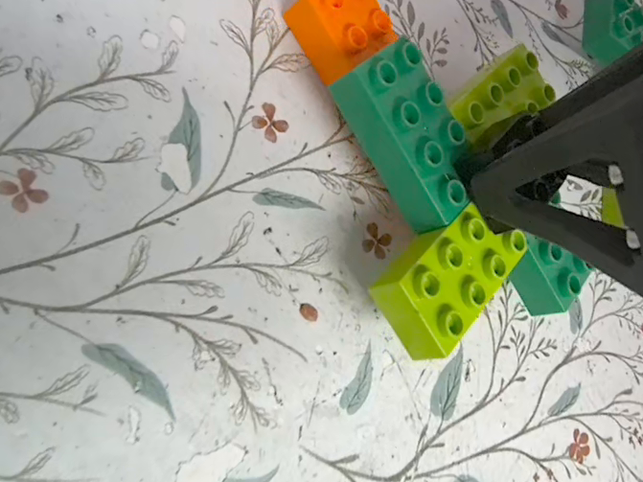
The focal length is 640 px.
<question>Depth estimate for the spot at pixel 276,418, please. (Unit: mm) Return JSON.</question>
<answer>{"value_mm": 231}</answer>
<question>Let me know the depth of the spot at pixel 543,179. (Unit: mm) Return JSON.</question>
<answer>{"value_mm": 207}</answer>
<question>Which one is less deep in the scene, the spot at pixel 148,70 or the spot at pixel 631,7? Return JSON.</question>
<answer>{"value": "spot at pixel 148,70"}</answer>
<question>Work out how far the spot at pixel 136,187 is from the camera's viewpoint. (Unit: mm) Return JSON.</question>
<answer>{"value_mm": 220}</answer>
